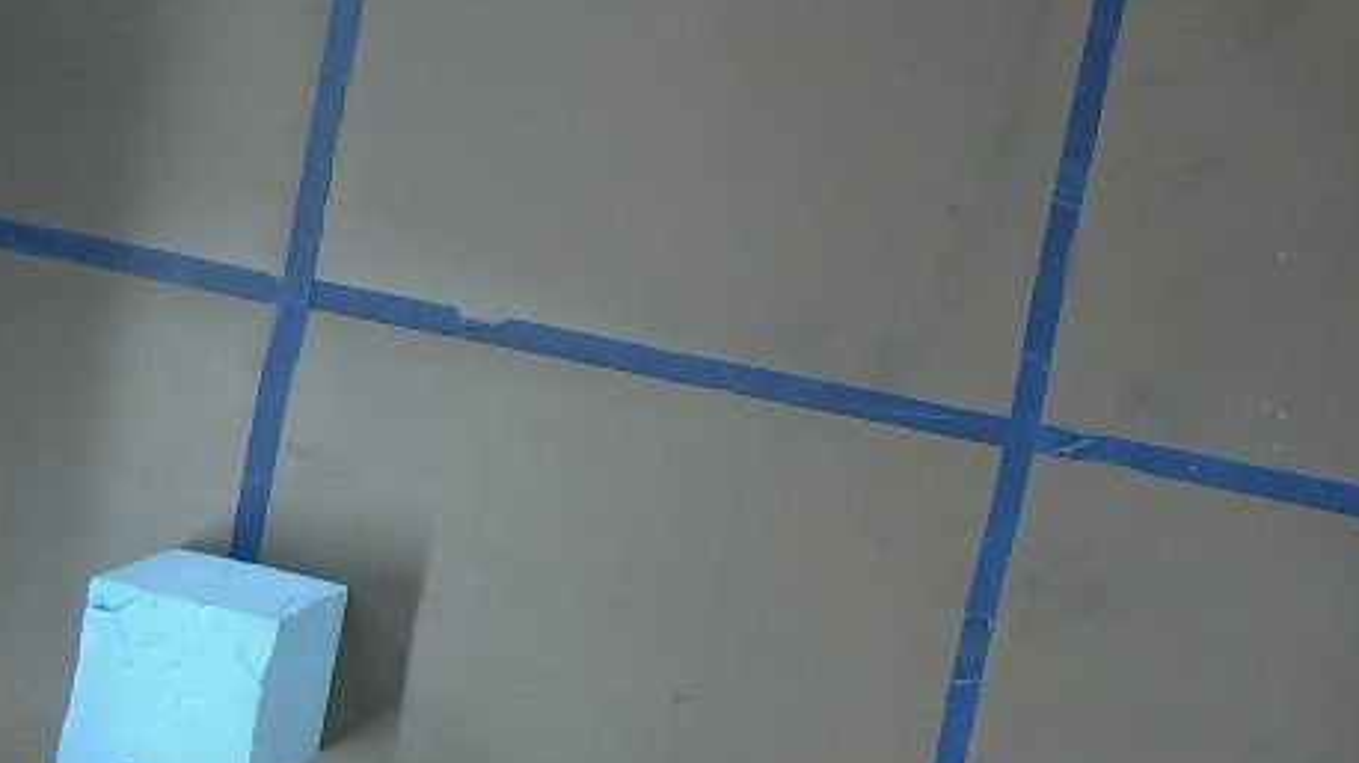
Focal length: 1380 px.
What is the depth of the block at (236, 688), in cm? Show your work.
Real size ≈ 7.6 cm
Edge pixels: (78, 657), (323, 705)
Apparent size = √((323 - 78)² + (705 - 657)²) = 250 px
Distance = focal length × real size / apparent size = 1380 × 7.6 / 250 = 42.0 cm
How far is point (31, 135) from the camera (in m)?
0.458
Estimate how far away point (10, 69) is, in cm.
45.7
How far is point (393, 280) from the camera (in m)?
0.458
